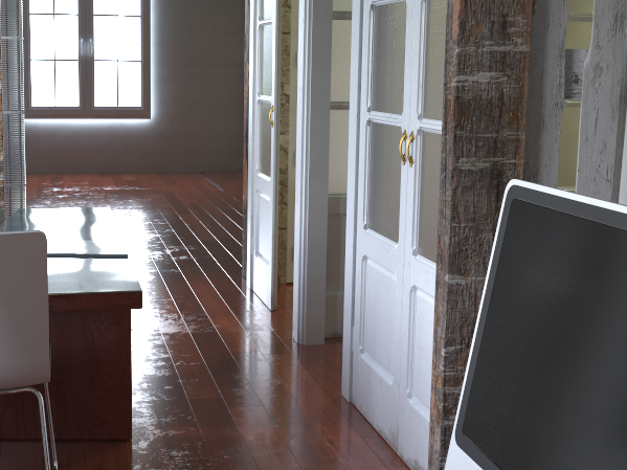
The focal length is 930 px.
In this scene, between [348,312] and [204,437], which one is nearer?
[204,437]

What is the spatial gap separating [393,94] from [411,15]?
329mm

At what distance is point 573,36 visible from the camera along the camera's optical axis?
291 inches

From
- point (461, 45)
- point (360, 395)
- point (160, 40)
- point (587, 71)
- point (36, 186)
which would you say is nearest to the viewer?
point (461, 45)

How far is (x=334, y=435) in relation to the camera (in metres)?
3.47

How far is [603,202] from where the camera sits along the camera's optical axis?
938mm

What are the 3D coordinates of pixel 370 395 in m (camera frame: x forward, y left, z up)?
(3.59, -0.21, -0.61)

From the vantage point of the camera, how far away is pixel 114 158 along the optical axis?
11526 millimetres

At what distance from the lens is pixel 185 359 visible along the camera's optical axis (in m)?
4.28

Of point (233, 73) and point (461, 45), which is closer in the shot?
point (461, 45)

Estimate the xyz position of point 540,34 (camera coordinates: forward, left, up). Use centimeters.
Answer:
(219, -53, 47)

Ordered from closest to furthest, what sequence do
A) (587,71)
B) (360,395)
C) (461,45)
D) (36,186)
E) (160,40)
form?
1. (461,45)
2. (587,71)
3. (360,395)
4. (36,186)
5. (160,40)

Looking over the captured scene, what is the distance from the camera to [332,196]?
15.0 ft

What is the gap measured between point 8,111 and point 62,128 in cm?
664

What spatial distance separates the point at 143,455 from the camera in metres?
3.22

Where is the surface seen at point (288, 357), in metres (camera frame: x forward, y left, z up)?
(4.38, 0.12, -0.57)

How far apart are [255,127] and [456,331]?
11.1ft

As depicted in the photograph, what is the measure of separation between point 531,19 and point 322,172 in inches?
92.9

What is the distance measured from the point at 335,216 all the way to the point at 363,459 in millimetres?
1592

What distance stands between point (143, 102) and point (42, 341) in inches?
363

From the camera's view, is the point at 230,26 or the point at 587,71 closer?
the point at 587,71

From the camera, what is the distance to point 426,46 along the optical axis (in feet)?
9.84

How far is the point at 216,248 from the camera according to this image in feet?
22.6
